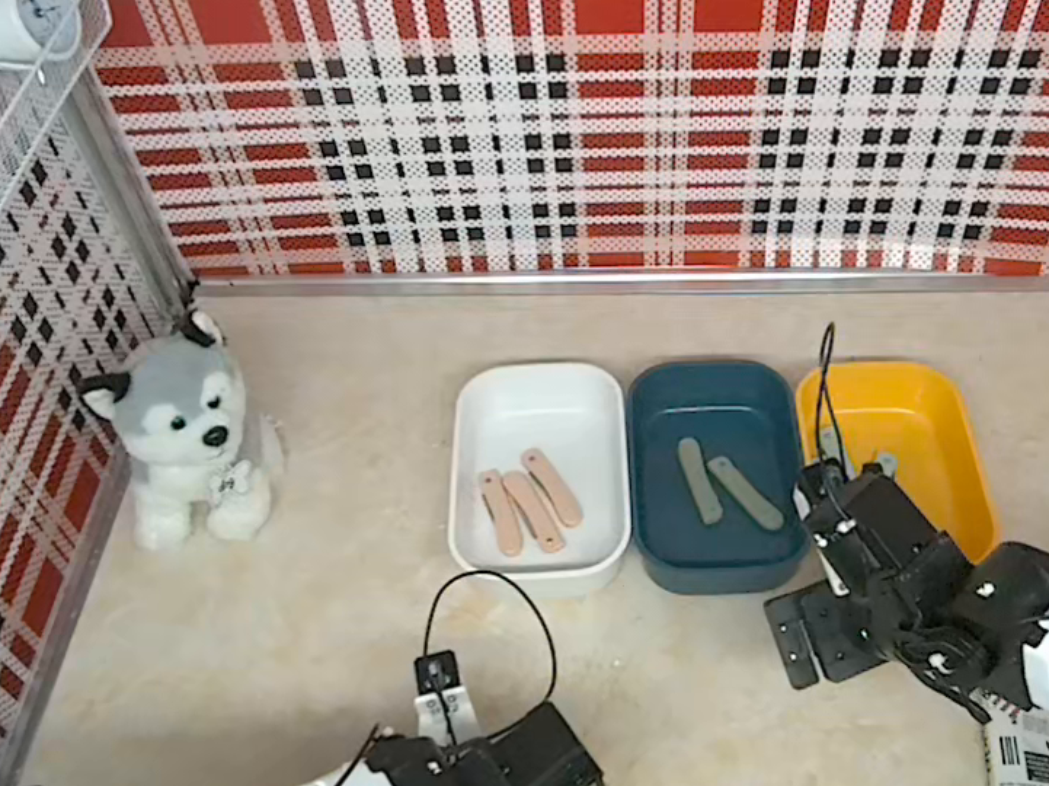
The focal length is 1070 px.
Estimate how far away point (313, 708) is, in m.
0.93
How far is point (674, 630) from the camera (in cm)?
96.3
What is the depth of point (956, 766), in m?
0.89
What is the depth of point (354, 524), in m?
1.03
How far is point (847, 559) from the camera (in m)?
0.66
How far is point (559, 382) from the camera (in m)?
1.07
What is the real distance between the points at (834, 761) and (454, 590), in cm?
36.0
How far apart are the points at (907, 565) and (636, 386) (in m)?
0.47
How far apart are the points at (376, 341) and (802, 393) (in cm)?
48.6
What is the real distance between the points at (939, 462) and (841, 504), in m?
0.46
